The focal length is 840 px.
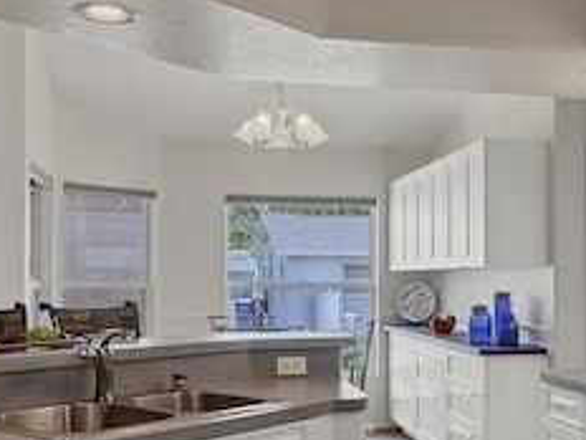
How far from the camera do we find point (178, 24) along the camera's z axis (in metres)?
2.66

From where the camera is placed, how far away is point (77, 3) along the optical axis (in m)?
2.54

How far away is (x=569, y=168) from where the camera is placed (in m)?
5.11

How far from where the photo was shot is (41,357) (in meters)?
2.72

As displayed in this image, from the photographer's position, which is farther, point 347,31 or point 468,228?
point 468,228

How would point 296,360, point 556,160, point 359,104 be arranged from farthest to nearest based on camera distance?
point 359,104
point 556,160
point 296,360

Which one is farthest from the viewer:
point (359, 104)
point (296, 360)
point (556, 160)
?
point (359, 104)

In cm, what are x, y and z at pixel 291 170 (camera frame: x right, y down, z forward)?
(1, -42, 733)

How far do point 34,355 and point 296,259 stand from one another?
187 inches

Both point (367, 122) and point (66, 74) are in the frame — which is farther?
point (367, 122)

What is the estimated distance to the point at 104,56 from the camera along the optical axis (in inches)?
226

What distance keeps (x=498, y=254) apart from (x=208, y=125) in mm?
2753

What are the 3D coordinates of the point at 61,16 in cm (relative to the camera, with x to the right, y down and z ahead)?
(-69, -61, 266)

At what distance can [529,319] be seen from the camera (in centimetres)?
550

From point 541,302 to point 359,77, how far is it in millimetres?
2613

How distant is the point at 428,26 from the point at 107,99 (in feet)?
12.9

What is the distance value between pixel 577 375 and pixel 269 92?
12.1 feet

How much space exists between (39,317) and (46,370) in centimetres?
295

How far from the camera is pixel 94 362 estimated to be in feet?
9.00

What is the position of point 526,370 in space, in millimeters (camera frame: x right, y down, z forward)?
(1443, 927, 5019)

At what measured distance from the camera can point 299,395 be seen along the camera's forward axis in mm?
2874

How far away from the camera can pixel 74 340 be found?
132 inches

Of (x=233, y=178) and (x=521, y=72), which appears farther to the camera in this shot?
(x=233, y=178)
